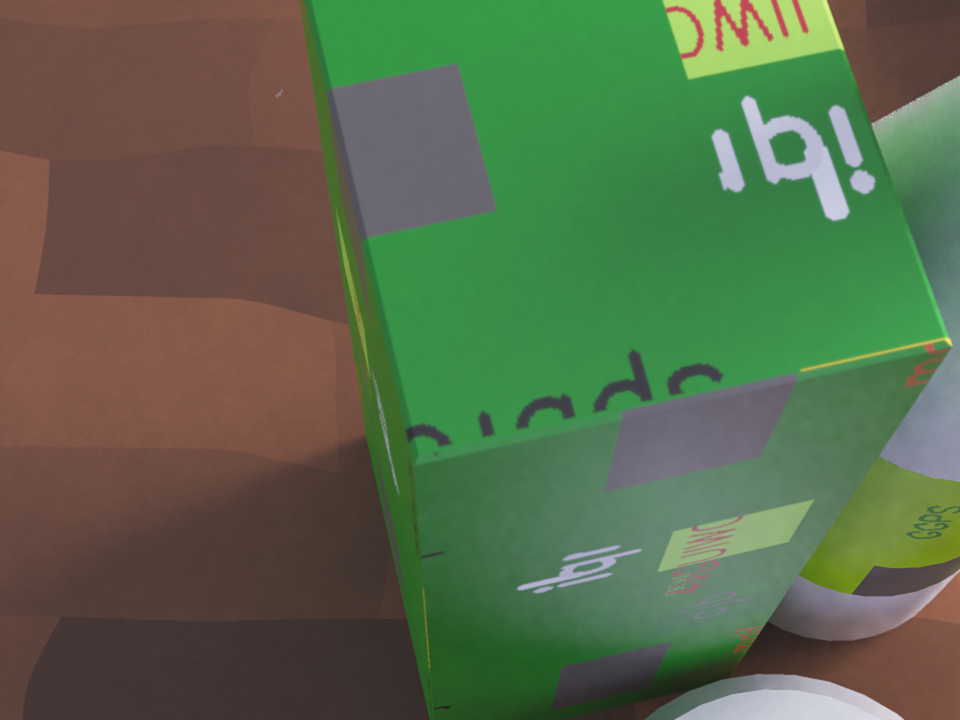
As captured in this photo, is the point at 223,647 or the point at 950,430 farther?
the point at 223,647

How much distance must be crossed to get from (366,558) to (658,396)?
20.5 centimetres

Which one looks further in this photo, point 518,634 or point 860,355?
point 518,634

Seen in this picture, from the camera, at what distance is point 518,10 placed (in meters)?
0.228

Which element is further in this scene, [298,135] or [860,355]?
[298,135]

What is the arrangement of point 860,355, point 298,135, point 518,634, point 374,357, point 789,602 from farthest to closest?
point 298,135 > point 789,602 > point 518,634 > point 374,357 > point 860,355

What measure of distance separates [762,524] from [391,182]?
0.290ft

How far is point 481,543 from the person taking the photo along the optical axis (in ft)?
0.798

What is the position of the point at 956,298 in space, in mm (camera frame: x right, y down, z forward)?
(68, -9, 253)

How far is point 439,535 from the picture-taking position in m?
0.235

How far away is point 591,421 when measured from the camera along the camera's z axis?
20.8cm

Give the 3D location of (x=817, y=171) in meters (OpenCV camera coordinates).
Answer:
(0.042, -0.024, 0.220)

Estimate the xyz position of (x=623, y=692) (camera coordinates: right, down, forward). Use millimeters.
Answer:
(31, 71, 375)

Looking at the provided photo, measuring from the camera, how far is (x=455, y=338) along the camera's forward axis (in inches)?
8.31

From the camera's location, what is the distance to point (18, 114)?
0.446 m

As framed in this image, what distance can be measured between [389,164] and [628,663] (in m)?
0.158

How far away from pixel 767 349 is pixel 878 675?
0.205 m

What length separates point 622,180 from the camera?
0.219 metres

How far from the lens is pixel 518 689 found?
1.133 feet

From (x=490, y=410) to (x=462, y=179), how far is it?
3.1 centimetres

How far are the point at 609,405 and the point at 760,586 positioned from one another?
0.372ft

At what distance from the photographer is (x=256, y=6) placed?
459mm

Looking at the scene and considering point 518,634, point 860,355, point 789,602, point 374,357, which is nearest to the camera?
point 860,355
